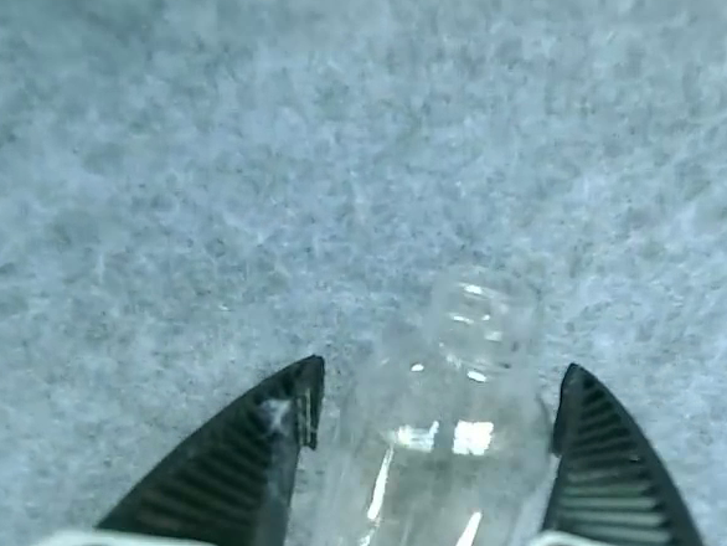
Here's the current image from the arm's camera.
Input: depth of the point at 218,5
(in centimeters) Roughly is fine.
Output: ~11 centimeters
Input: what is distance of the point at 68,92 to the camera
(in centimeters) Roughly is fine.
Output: ~11 centimeters
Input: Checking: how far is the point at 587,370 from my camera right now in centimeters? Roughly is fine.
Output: ~12 centimeters
